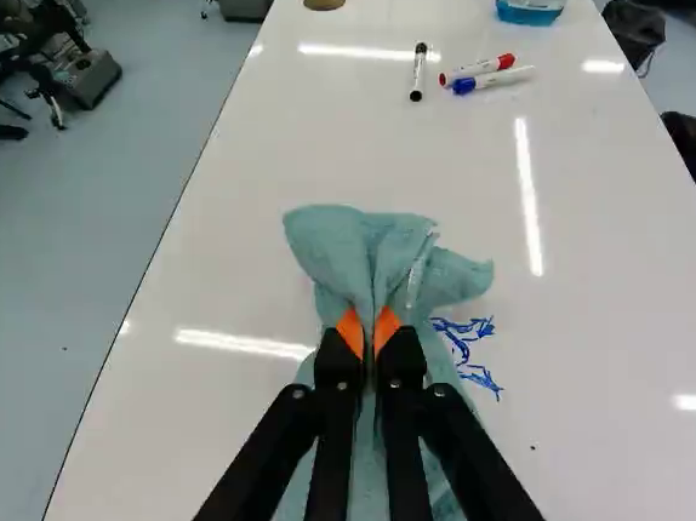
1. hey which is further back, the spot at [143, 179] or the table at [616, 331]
the spot at [143, 179]
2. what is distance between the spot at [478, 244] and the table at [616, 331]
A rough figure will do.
143 mm
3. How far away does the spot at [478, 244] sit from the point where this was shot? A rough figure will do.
290 mm
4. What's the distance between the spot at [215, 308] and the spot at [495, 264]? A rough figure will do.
273 mm
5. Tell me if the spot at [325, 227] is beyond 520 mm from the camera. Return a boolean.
false
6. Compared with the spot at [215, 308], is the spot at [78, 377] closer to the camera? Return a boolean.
false
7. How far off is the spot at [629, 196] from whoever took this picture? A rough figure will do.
304 mm
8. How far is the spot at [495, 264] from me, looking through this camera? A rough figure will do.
278 mm
